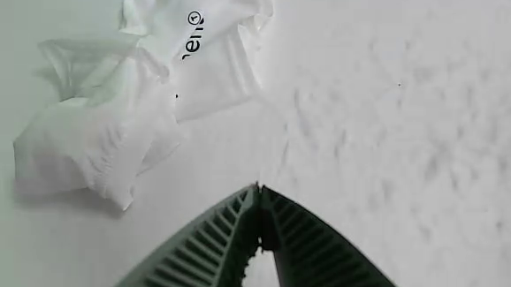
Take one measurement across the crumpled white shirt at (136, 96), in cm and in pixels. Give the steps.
True size: about 22.6 cm
Endpoints: (15, 164), (267, 24)
Size in the image = sqrt((267 - 15)^2 + (164 - 24)^2) = 288 px
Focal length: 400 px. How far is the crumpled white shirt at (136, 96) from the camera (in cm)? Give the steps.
Depth = focal length * true size / size in the image = 400 * 22.6 / 288 = 31.4 cm
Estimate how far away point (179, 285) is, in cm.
8.8
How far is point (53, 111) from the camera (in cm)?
28.5
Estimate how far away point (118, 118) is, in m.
0.294
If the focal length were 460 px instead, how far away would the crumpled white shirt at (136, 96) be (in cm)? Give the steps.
Depth = focal length * true size / size in the image = 460 * 22.6 / 288 = 36.1 cm
